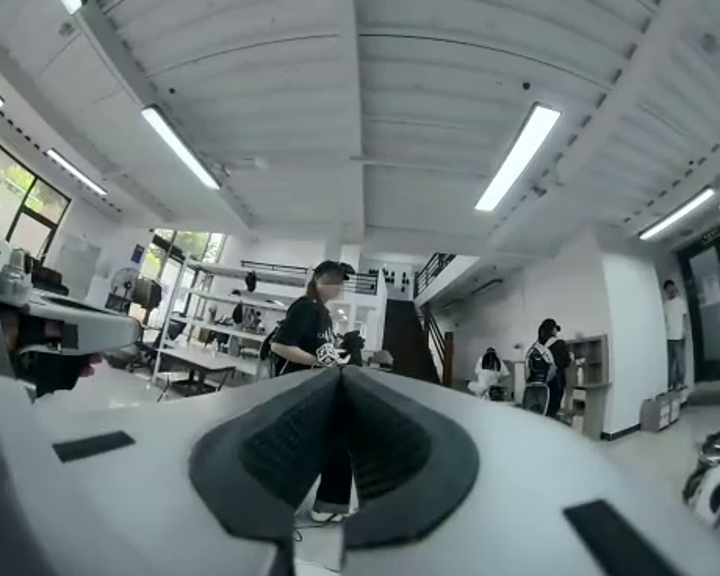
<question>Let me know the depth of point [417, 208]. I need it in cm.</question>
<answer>291</answer>
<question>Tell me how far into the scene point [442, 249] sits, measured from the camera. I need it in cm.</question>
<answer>342</answer>
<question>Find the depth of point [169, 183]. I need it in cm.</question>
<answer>261</answer>
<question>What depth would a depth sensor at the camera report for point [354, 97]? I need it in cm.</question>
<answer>137</answer>
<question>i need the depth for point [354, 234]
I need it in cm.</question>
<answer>346</answer>
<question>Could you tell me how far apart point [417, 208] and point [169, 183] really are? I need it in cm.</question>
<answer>357</answer>
